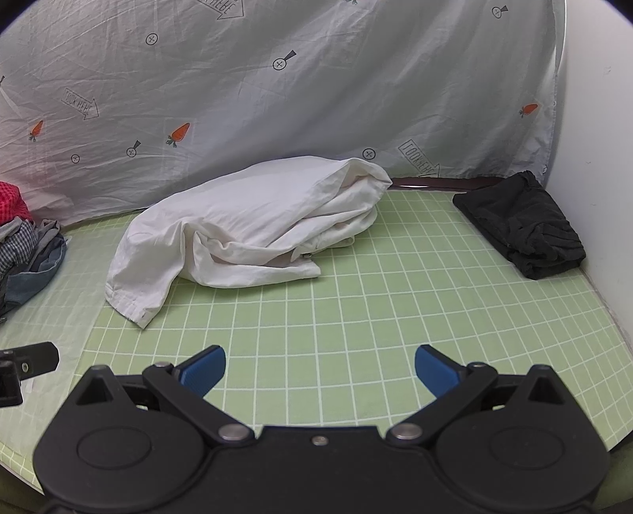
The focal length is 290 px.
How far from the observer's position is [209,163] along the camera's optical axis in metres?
0.60

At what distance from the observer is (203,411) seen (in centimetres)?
6.3

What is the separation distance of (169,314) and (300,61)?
516 mm

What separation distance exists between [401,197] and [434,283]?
0.938ft

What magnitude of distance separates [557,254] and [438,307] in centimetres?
27.2

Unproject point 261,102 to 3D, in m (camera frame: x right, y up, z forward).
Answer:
(-0.124, 0.353, 0.520)

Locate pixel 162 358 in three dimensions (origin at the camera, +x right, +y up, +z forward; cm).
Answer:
(-22.4, -11.6, 35.8)

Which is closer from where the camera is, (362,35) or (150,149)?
(362,35)

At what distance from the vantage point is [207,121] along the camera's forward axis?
1.787 feet

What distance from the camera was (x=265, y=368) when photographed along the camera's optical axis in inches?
13.94

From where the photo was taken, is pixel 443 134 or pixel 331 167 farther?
pixel 443 134

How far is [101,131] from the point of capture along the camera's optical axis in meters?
0.51

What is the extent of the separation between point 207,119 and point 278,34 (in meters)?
0.24

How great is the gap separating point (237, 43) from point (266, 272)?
46.2cm

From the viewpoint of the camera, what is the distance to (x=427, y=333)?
15.24 inches

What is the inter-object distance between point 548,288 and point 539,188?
268 mm

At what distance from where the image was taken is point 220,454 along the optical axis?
4.9 cm

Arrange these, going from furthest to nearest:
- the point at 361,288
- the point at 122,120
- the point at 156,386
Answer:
1. the point at 122,120
2. the point at 361,288
3. the point at 156,386

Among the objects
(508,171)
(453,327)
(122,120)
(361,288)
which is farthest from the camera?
(508,171)

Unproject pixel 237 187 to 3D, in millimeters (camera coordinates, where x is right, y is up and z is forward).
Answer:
(-161, 166, 527)

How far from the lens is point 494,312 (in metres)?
0.41

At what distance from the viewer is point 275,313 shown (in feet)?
1.37

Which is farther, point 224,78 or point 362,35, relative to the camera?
point 224,78
